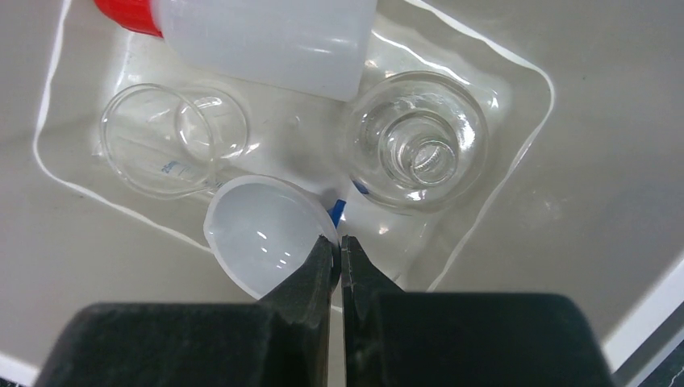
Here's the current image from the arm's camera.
How many centimeters is the red-capped squeeze bottle from the camera along each axis? The axes are x right, y up, z backward; give signed x, y, z. -4.2, 8.2, -17.4
Roughly where is the upright flask relative to the camera, in centimeters? Use x right, y up, z backward for the axes and give x, y, z. 4.0, 2.4, -18.0
